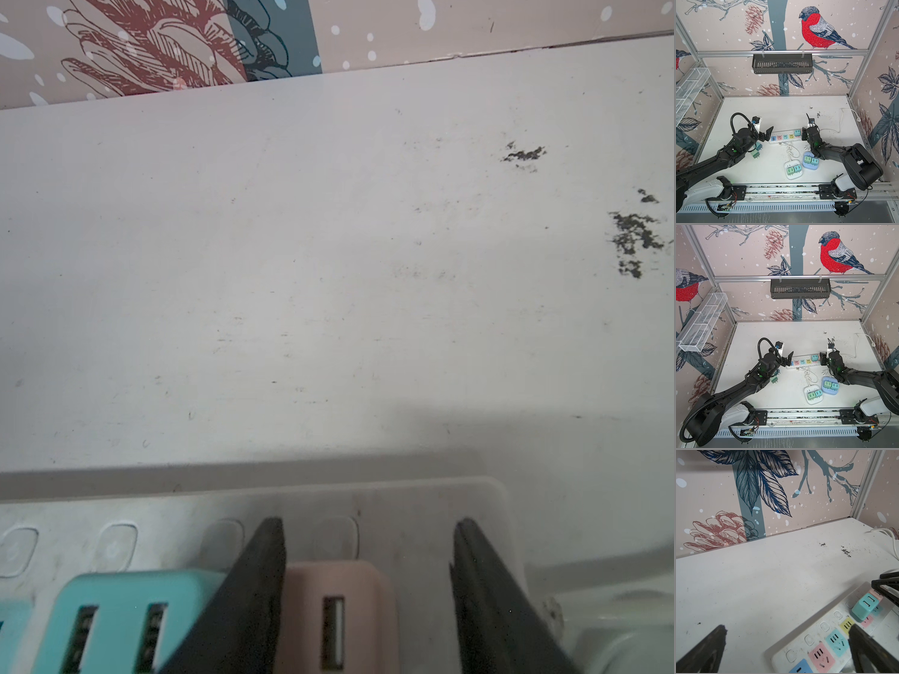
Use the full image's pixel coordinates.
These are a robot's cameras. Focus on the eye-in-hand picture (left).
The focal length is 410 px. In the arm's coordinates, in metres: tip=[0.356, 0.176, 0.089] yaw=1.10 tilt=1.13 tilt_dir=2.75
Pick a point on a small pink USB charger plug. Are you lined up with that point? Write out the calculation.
Small pink USB charger plug: pixel (337, 614)
Going straight down, the gripper lands at: (391, 567)
Offset right in the picture ≈ -0.007 m
Offset up in the picture ≈ -0.013 m
Picture right, in the arm's axes = (cos(yaw), sin(yaw)) = (cos(1.10), sin(1.10)) = (0.454, 0.891)
Picture up, in the arm's axes = (-sin(yaw), cos(yaw)) = (-0.891, 0.454)
Move = offset right × picture right + offset up × picture up = -0.007 × (0.454, 0.891) + (-0.013) × (-0.891, 0.454) = (0.008, -0.012) m
New position = tip + move = (0.356, 0.176) + (0.008, -0.012) = (0.364, 0.164) m
Distance to move = √(0.008² + (-0.012)²) = 0.014 m
Lined up (within 0.02 m)? 0.014 < 0.02, so yes
